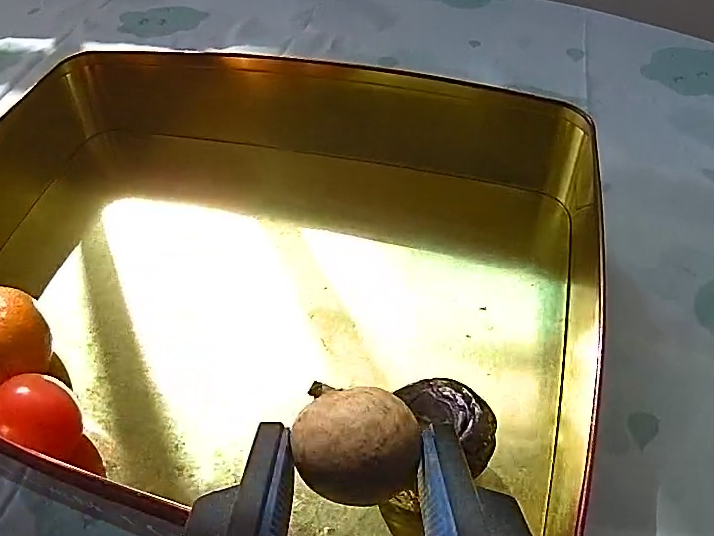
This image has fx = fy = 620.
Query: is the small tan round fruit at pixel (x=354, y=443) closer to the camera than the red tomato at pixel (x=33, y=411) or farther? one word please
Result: Closer
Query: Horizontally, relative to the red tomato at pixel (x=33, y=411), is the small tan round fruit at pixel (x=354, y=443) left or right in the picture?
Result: Right
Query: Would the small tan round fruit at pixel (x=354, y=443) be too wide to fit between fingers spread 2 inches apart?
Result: No
